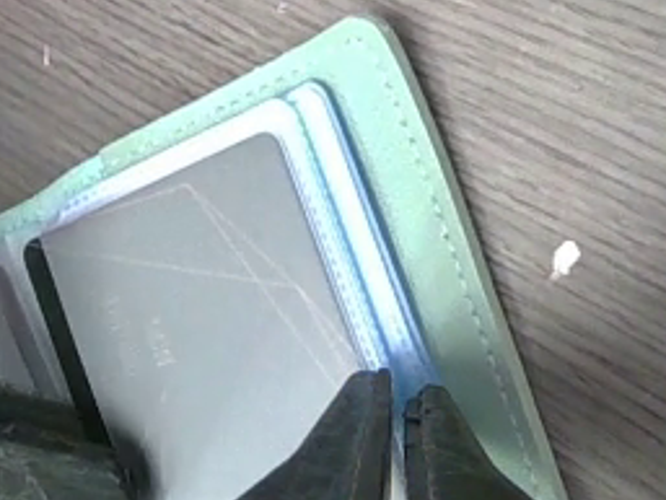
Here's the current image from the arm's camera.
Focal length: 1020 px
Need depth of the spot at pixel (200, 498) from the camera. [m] 0.172 m, roughly.
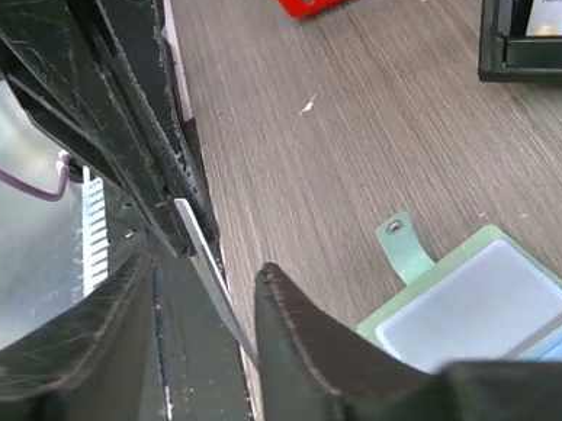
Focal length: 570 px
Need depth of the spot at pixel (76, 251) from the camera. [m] 0.490 m, roughly.
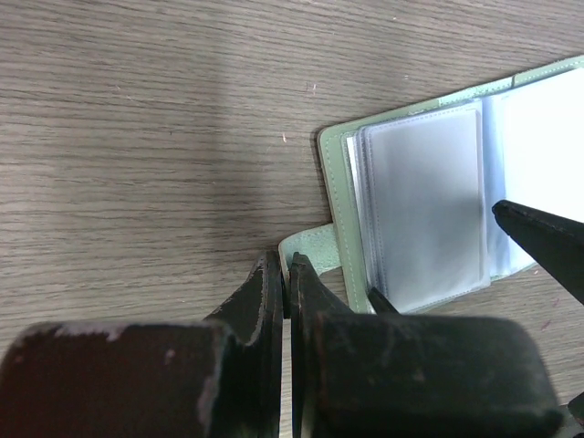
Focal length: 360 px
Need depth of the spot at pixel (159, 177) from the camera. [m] 0.131 m, roughly.
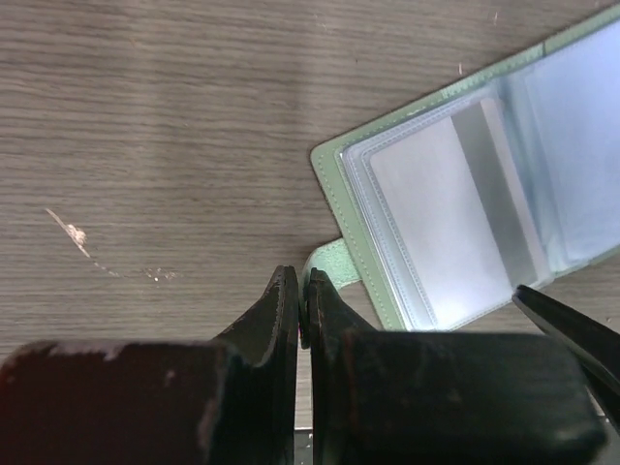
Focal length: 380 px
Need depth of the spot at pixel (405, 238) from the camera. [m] 0.167 m, roughly.
